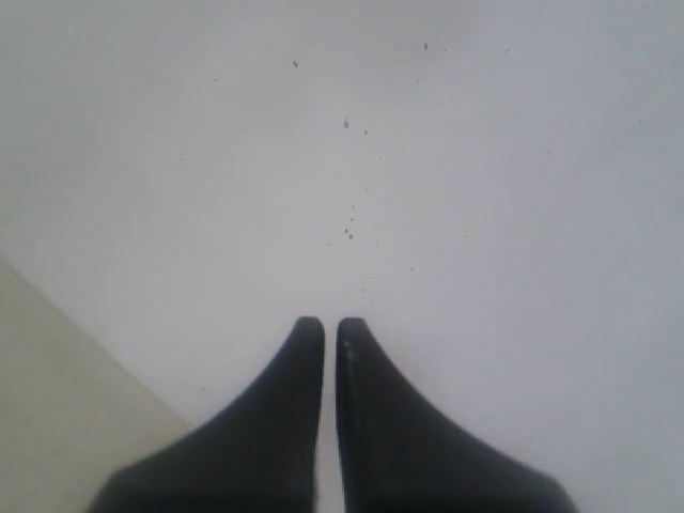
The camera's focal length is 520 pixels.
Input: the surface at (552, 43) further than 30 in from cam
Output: No
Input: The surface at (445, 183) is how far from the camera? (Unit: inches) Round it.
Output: 24 in
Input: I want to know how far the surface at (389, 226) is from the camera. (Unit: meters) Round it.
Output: 0.61 m
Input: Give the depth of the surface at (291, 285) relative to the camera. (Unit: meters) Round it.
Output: 0.62 m
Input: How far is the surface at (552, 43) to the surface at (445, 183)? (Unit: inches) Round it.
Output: 7 in
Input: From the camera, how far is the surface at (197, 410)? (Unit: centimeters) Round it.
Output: 63 cm
